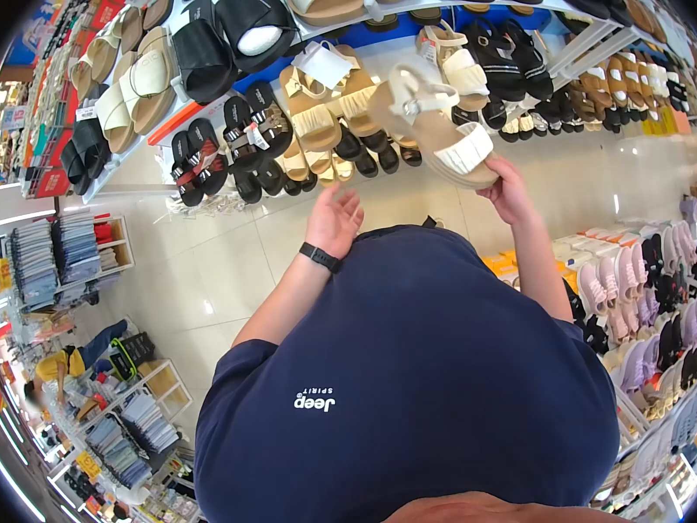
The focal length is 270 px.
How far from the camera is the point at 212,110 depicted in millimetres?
604

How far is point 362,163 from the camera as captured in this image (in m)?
1.388

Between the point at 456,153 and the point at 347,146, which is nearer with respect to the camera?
the point at 456,153

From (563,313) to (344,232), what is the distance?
0.395 meters

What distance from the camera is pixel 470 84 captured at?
0.450 metres

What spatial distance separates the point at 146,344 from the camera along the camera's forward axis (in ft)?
8.052

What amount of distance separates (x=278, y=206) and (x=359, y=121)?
4.045 feet

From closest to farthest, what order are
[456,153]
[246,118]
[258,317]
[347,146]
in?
[456,153] → [258,317] → [246,118] → [347,146]

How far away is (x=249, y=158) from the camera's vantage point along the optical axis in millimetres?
597

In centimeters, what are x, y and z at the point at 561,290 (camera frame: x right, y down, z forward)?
(34.4, 4.5, 33.1)

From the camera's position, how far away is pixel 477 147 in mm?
340

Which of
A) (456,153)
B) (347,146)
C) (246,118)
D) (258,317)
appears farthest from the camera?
(347,146)

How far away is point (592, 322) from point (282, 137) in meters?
1.453

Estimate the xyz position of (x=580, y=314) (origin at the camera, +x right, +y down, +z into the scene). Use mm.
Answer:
(989, 218, 808)

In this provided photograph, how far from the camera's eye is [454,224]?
4.940 ft

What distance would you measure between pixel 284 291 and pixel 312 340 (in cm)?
13.5

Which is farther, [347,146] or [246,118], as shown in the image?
[347,146]

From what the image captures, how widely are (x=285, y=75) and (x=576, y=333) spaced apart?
0.802m

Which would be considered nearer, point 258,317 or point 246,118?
point 258,317

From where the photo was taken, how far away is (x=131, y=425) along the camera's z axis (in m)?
1.426

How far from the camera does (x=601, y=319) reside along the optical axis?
0.796 m

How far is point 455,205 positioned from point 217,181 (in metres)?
1.295

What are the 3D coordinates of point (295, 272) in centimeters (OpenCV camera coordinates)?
(-8.0, 1.6, 40.3)
